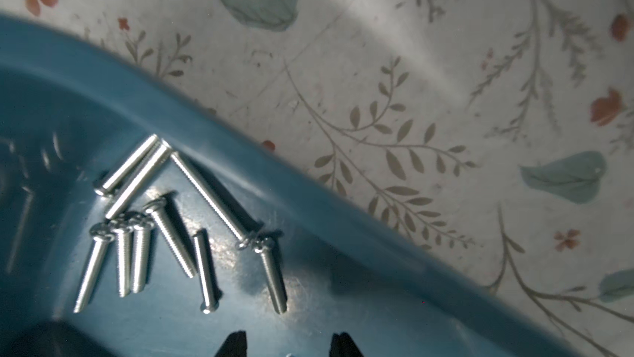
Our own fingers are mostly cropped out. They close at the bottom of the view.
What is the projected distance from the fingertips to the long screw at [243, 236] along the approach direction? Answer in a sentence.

Along the tool axis, the long screw at [243, 236] sits beyond the tool tip by 2.5 centimetres.

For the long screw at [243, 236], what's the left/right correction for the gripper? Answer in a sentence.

The left-right offset of the long screw at [243, 236] with respect to the end effector is 2.1 centimetres left.

